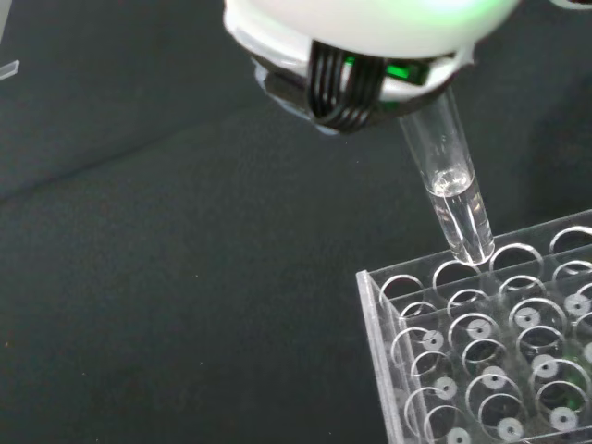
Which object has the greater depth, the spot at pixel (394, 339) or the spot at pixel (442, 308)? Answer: The spot at pixel (442, 308)
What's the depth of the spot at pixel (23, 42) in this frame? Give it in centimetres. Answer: 62.7 centimetres
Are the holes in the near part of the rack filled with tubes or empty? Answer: The holes that can be seen in the rack look empty.
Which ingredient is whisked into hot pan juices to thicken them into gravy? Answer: Flour or cornstarch.
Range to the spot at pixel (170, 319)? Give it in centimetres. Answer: 37.4 centimetres
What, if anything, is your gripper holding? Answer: I'm holding a clear tube with some clear liquid in it.
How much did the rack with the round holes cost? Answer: Can't tell from the photo.
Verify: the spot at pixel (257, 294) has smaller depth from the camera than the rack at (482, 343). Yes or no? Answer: No
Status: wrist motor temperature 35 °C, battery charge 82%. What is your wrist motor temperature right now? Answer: 35 °C
